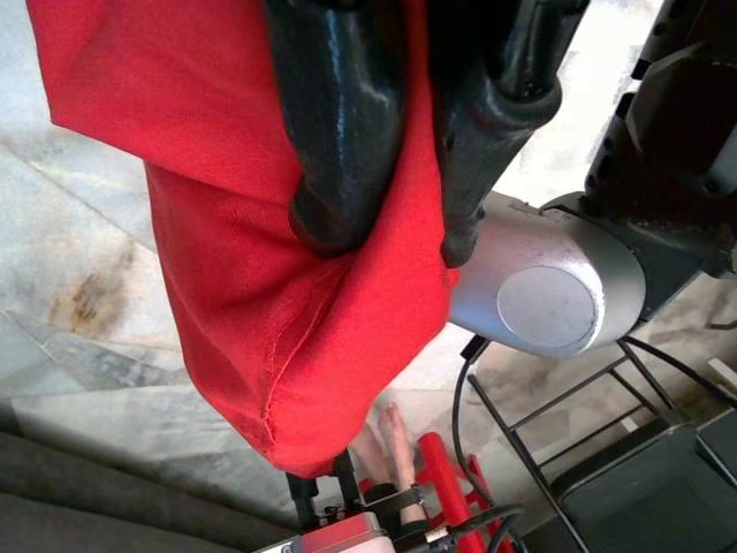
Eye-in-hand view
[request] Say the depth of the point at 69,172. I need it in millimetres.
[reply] 749
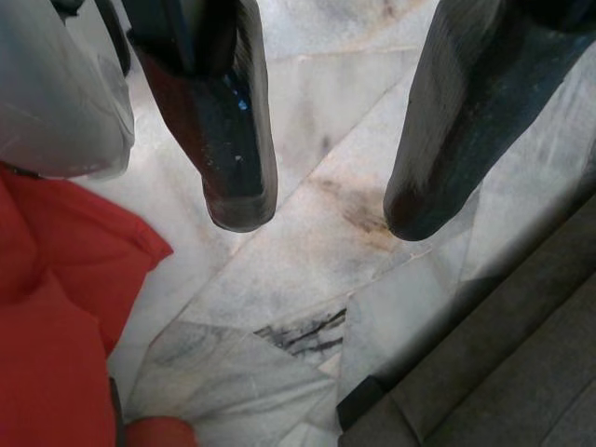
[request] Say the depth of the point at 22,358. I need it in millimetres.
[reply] 310
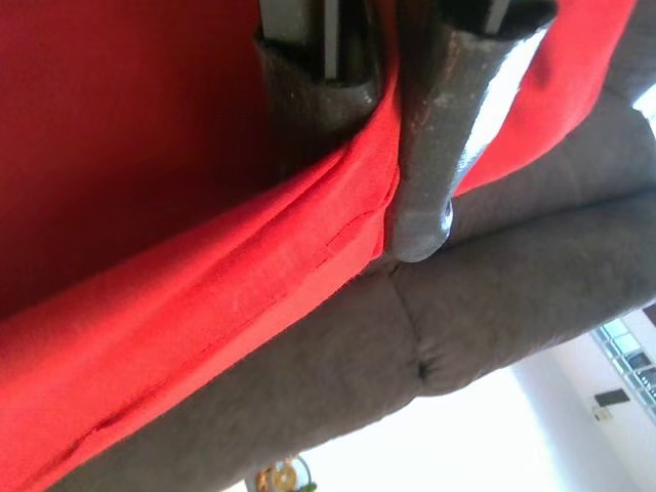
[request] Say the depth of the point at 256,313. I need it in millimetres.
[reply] 64
